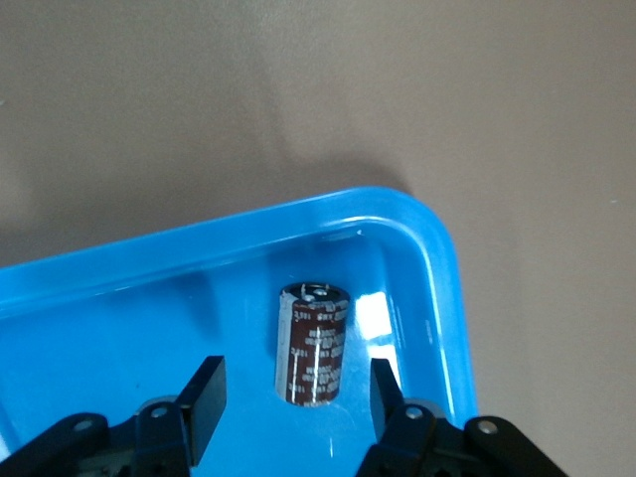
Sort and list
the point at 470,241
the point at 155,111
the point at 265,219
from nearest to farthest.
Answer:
the point at 265,219, the point at 155,111, the point at 470,241

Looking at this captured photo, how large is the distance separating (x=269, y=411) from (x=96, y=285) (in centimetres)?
10.2

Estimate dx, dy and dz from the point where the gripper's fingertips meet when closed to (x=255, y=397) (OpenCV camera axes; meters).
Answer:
(-0.022, 0.014, 0.025)

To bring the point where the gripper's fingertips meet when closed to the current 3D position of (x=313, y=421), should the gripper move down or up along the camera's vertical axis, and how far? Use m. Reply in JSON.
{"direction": "down", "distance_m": 0.029}

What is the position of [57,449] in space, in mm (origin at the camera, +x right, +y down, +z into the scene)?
(-67, 53, 97)

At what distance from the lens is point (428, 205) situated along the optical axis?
177 millimetres

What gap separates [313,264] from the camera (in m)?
0.176

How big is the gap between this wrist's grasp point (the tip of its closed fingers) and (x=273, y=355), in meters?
0.025

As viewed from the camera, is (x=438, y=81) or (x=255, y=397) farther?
(x=255, y=397)

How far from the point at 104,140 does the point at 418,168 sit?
0.446ft

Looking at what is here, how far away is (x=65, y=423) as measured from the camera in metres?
0.107

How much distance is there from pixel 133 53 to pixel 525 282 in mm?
204

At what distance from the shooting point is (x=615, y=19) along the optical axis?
16.4 centimetres

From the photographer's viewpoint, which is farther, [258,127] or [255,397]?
[255,397]

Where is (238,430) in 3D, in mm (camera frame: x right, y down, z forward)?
(-42, 95, 193)

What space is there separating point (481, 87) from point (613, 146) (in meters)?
0.070

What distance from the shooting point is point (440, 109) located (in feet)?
0.550

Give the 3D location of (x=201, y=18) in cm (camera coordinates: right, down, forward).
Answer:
(-4.8, -9.0, 15.3)

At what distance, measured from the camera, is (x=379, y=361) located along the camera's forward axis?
0.151 meters

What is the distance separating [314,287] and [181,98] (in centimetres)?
9.7

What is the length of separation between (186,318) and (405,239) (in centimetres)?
10.5

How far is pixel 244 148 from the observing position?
0.544ft

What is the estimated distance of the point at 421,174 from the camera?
0.173 m

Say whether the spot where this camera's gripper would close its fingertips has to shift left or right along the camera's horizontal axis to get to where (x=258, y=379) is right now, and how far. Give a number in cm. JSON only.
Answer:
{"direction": "left", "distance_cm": 2.0}

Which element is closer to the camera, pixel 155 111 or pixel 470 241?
pixel 155 111

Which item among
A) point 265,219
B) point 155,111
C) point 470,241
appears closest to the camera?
point 265,219

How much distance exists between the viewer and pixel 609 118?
173 mm
